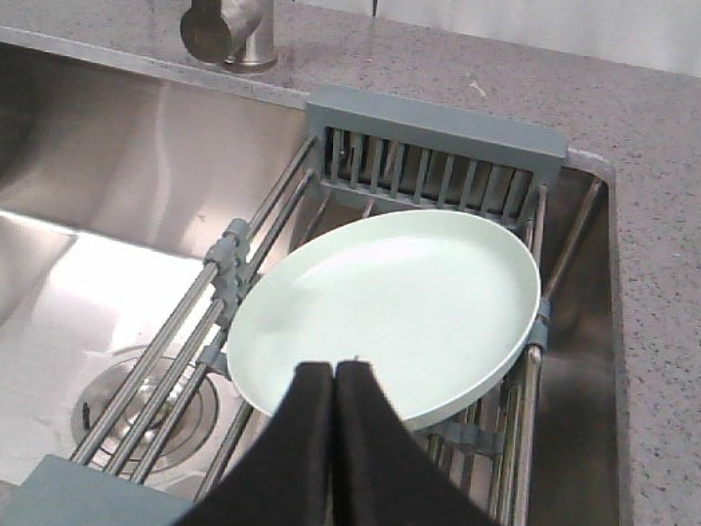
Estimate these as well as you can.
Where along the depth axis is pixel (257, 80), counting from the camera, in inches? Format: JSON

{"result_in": 20.6}

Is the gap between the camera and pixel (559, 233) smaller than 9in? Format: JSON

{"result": false}

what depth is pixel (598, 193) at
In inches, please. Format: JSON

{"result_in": 18.6}

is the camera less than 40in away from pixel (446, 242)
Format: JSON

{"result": true}

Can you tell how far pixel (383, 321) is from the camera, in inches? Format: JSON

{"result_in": 15.8}

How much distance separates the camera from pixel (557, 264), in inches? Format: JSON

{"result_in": 19.2}

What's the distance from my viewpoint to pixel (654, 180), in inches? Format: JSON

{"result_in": 18.0}

